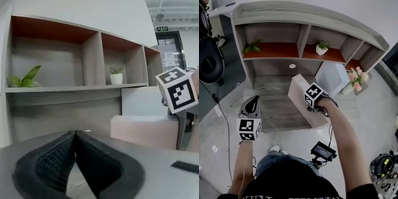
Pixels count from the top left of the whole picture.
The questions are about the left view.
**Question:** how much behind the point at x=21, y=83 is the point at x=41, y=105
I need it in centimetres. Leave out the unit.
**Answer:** 9.0

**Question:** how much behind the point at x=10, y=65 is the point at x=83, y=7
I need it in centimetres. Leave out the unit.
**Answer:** 60.2

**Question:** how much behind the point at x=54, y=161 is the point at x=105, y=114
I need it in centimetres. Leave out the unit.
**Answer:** 49.6

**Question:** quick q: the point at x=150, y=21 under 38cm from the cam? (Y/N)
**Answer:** N

